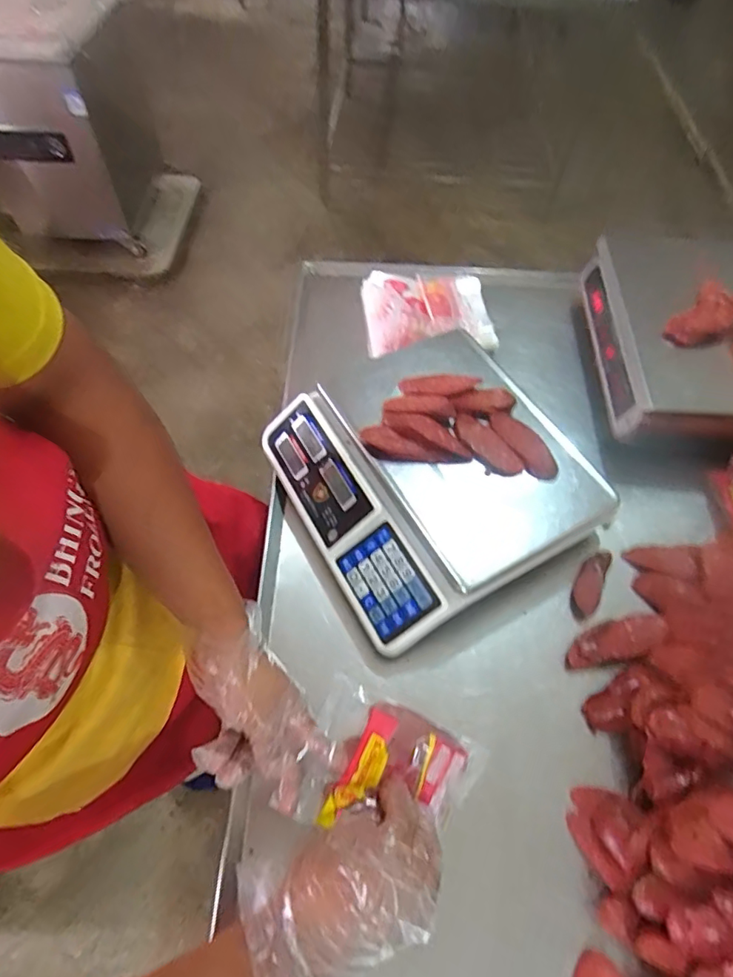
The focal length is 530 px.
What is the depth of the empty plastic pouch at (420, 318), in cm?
84.6
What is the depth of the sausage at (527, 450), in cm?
63.2
